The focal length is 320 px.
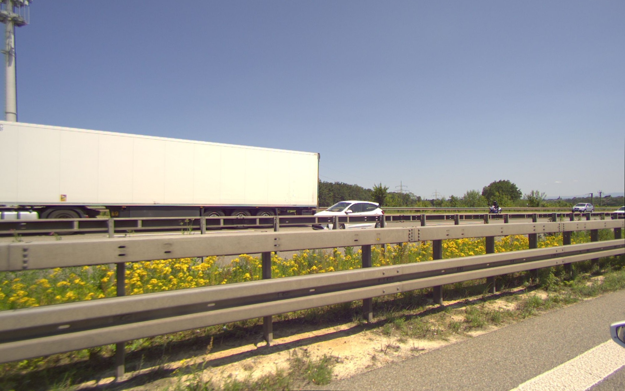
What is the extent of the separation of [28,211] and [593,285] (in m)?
16.7

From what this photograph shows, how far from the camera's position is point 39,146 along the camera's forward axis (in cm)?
1235

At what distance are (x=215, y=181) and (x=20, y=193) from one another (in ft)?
22.8

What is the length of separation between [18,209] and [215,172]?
726 cm

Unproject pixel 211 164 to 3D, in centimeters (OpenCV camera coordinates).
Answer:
(-487, -150, 1504)

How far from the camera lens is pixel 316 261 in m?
6.00

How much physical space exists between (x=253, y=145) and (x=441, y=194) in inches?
1482

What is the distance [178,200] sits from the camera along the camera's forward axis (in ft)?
47.1

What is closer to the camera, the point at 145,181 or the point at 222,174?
the point at 145,181

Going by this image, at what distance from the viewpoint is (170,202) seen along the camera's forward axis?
46.6 feet

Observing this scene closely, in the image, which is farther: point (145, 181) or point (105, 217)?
point (145, 181)

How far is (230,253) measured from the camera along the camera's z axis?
2.91 meters

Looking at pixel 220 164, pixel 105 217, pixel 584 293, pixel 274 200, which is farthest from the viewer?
pixel 274 200

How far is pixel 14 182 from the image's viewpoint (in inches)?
457

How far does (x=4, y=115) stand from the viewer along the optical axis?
4823 centimetres

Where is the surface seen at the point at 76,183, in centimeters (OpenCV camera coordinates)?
(-938, -54, 1262)

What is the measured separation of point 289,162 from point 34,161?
10.5 metres

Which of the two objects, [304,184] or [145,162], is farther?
[304,184]

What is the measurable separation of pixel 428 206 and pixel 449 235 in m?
36.3

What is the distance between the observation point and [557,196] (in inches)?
2646

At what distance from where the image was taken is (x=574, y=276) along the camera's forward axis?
6.07 m

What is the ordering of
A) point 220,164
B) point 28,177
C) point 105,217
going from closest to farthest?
point 105,217
point 28,177
point 220,164

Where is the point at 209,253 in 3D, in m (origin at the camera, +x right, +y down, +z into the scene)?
(-0.95, 0.48, 2.87)
